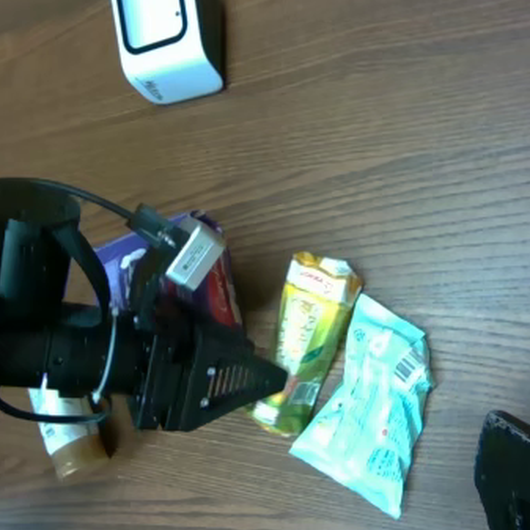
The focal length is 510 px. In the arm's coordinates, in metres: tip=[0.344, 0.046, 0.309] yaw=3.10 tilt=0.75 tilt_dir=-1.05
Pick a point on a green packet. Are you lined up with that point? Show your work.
Green packet: pixel (323, 282)
Going straight down, the gripper lands at: (418, 372)
Offset right in the image ≈ -0.063 m
Offset up in the image ≈ 0.064 m
Image right, in the arm's axes = (cos(yaw), sin(yaw)) = (cos(3.10), sin(3.10)) = (-0.999, 0.042)
Image up, in the arm's axes = (-sin(yaw), cos(yaw)) = (-0.042, -0.999)
Move = offset right · image right + offset up · image up = -0.063 · (-0.999, 0.042) + 0.064 · (-0.042, -0.999) = (0.060, -0.067) m
Target = tip + move = (0.344, 0.046) + (0.060, -0.067) = (0.404, -0.021) m
Distance to move = √(0.060² + (-0.067)²) = 0.090 m
Lined up (within 0.02 m)? 0.090 ≥ 0.02, so no
